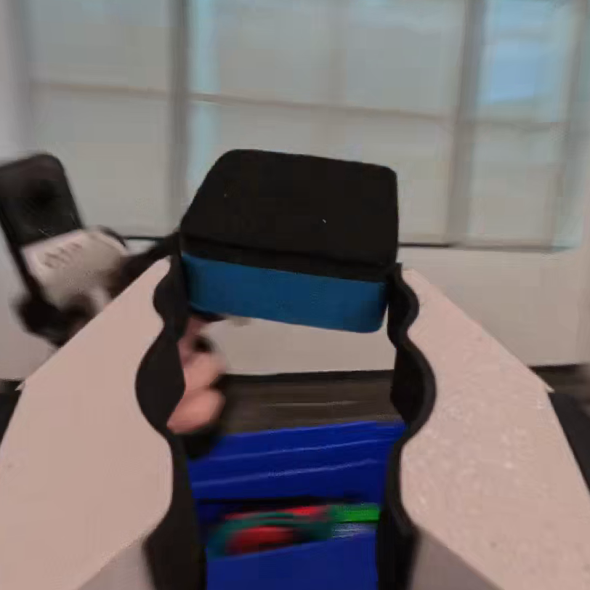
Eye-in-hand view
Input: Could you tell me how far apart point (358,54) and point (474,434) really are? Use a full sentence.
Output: distance from point (358,54) to point (474,434) is roughly 321.5 centimeters
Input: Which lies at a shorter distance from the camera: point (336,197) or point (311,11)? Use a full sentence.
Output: Point (336,197) and point (311,11) differ in depth, and the closer of them is point (336,197).
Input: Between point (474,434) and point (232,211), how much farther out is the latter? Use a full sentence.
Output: The additional distance from the camera to point (232,211), beyond point (474,434), is 5.6 centimeters.
